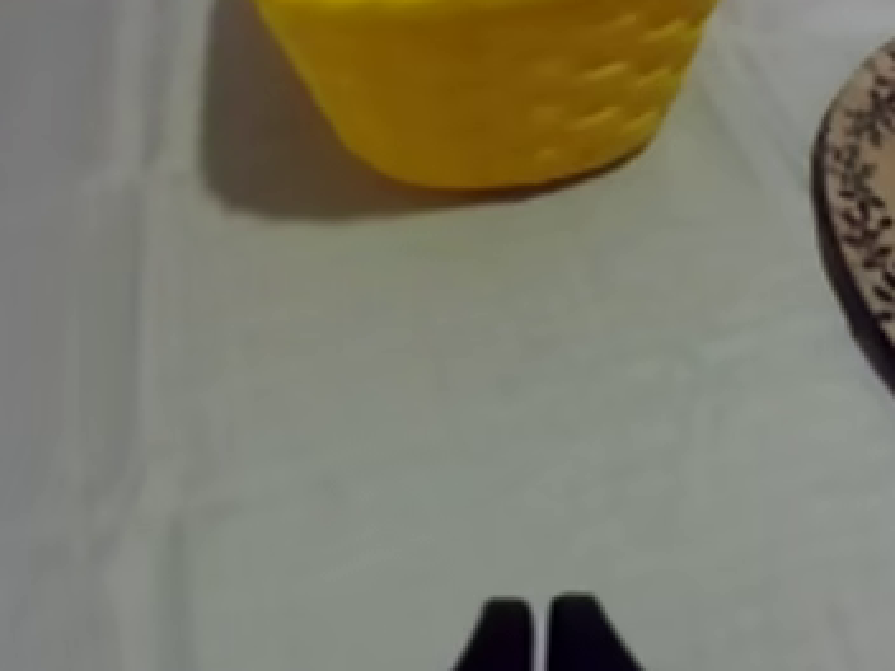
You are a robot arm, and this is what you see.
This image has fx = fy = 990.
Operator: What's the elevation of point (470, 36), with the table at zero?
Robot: 9.1 centimeters.
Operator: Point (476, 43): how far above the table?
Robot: 8.7 centimeters.
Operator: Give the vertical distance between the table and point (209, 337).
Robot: 0.0 centimeters.
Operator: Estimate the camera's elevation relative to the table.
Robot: 28.9 centimeters.
